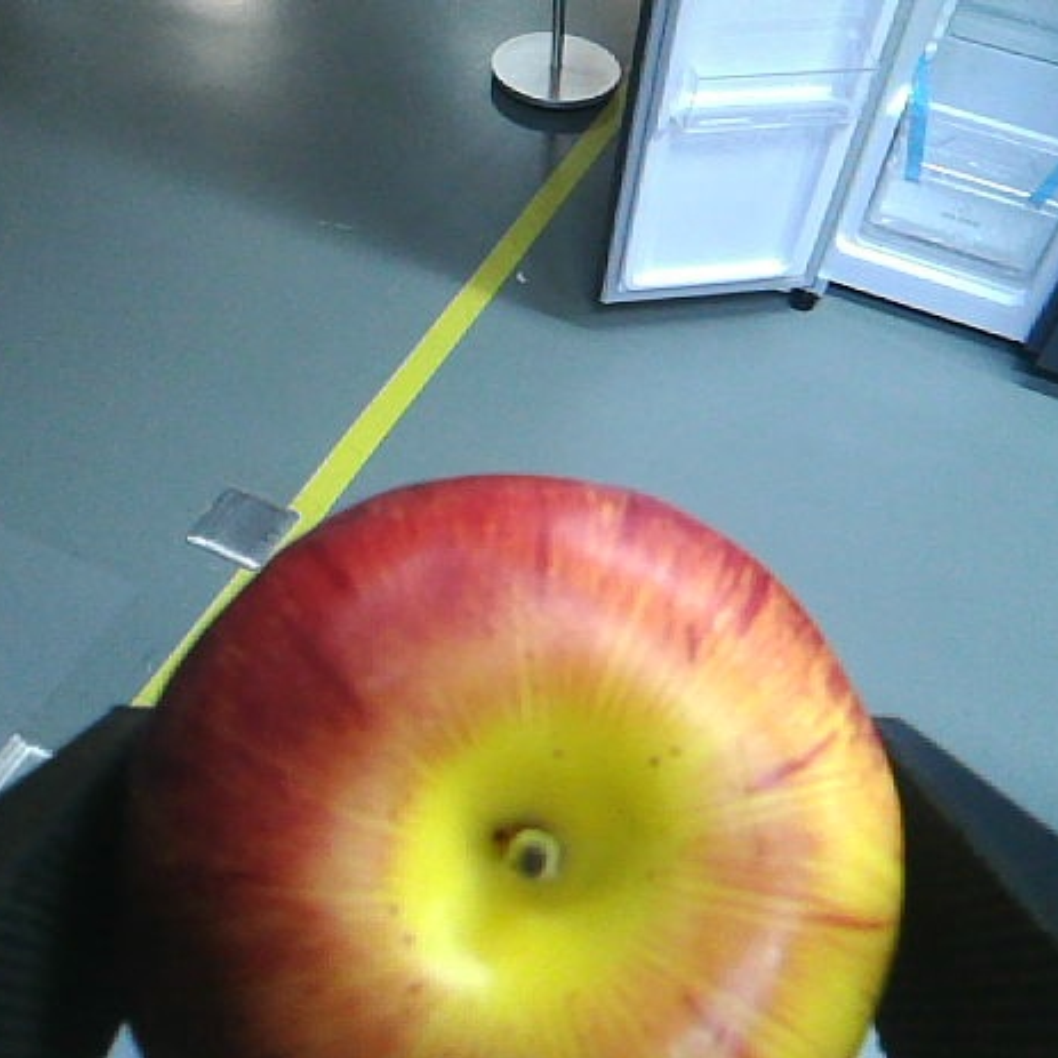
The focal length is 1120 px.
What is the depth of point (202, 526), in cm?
161.1
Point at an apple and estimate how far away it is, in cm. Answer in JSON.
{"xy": [513, 798], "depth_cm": 9.7}
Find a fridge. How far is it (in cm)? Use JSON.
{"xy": [919, 154], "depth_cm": 184.0}
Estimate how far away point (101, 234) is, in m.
2.027
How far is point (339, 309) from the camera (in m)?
1.927
